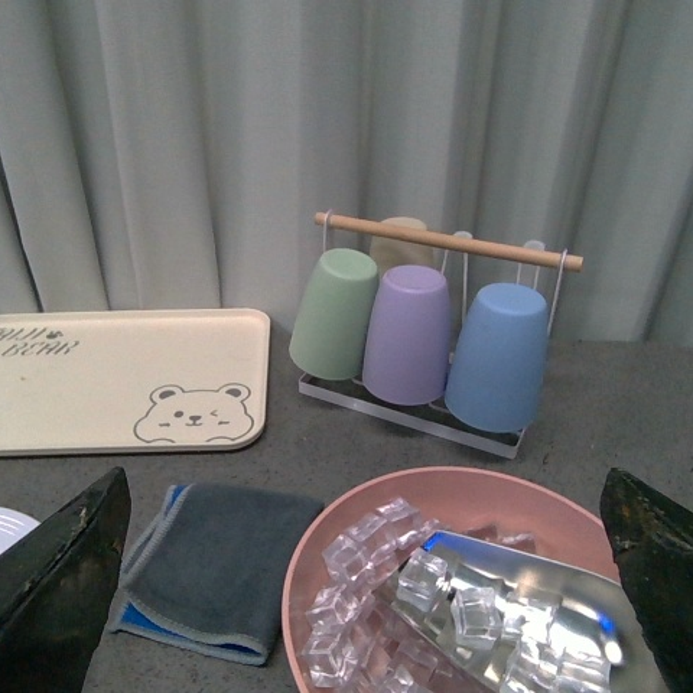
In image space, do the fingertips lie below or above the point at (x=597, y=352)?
In the photo, the fingertips are below the point at (x=597, y=352).
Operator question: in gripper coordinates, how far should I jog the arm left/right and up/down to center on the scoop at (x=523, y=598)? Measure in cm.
It's 10.6 centimeters to the right and 19.4 centimeters down.
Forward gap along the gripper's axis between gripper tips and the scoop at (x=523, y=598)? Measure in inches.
4.8 inches in the pointing direction.
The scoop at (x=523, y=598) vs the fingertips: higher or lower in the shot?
The scoop at (x=523, y=598) is lower in the shot.
